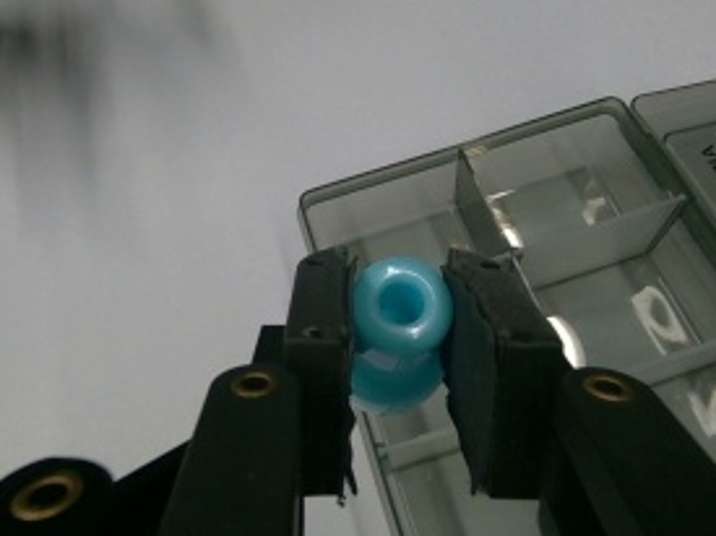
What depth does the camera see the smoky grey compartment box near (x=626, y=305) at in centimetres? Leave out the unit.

22.4

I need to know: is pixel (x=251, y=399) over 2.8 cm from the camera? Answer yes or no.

yes

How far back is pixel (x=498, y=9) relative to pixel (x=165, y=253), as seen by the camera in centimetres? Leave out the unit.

4.7

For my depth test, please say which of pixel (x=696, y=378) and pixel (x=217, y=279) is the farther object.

pixel (x=217, y=279)

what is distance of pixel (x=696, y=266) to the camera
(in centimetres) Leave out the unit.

21.9

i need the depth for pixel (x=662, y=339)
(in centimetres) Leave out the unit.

21.6

